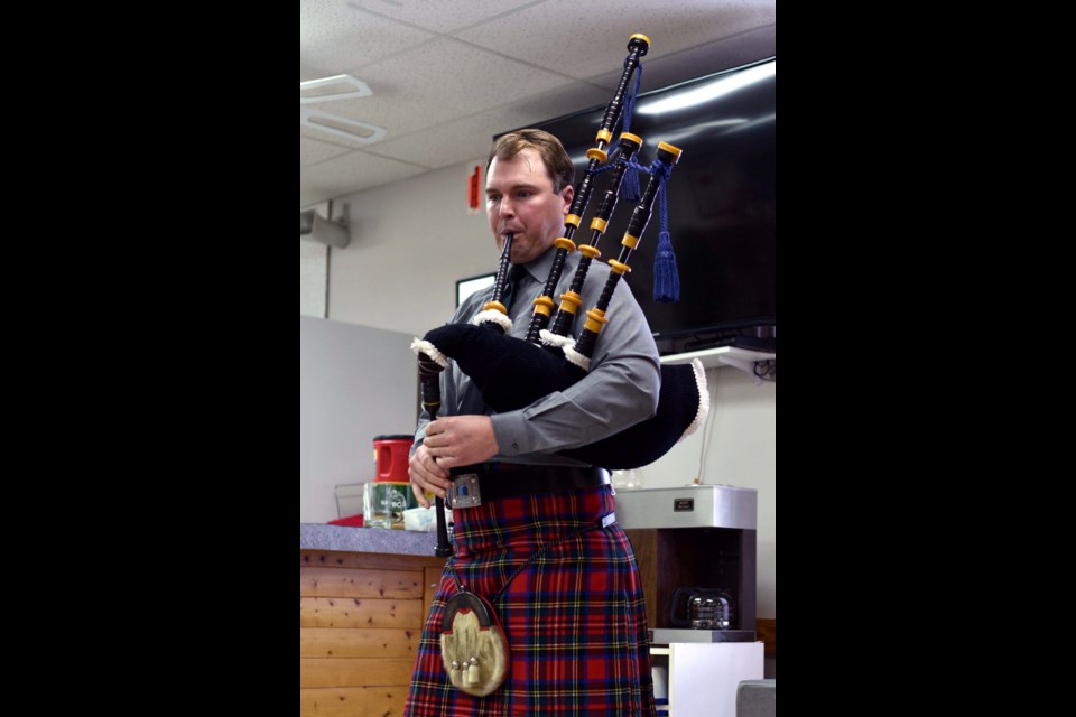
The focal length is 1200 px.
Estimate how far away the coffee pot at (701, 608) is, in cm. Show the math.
Edge pixels: (670, 606), (734, 610)
Real span ≈ 19.9 cm
Span in the image = √((734 - 670)² + (610 - 606)²) = 64 px
Depth = focal length × real span / span in the image = 1200 × 19.9 / 64 = 373.1 cm
